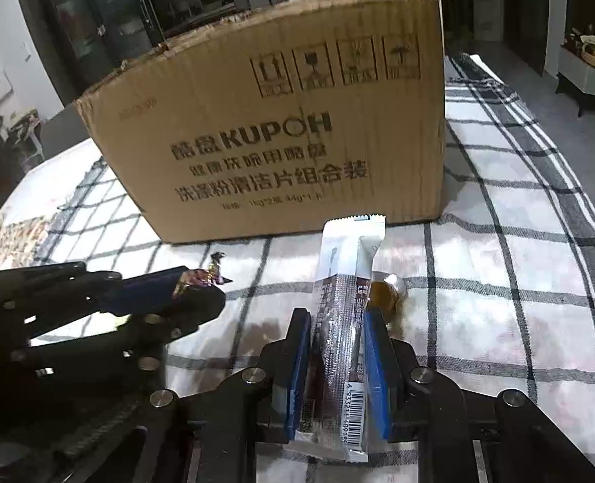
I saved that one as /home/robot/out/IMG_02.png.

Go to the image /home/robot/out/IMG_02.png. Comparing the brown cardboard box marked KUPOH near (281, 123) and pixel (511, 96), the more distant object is pixel (511, 96).
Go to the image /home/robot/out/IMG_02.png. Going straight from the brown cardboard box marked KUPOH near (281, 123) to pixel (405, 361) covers 13.4 centimetres.
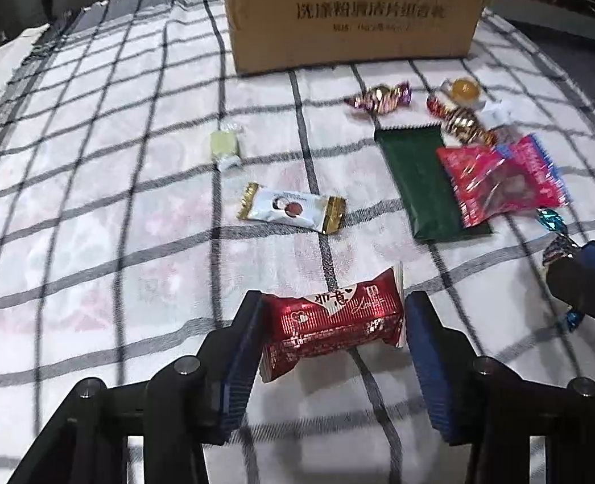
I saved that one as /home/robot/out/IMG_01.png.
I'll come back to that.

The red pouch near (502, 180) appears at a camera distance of 17.8 centimetres.
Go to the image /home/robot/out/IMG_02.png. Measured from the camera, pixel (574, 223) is 16.6 centimetres away.
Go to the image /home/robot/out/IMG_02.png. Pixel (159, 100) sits 15.5 centimetres from the camera.
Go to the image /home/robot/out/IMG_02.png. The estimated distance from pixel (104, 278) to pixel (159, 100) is 10.4 centimetres.
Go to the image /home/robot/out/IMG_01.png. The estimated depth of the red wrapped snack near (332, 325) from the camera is 11.7 centimetres.
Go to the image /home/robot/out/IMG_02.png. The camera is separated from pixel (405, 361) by 8.3 centimetres.
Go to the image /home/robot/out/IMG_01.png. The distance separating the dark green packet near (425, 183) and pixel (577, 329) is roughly 13.3 centimetres.
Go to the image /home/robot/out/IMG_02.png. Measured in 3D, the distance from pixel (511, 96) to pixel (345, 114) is 29.5 centimetres.
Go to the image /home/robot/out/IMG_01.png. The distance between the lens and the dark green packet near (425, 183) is 19.8 centimetres.
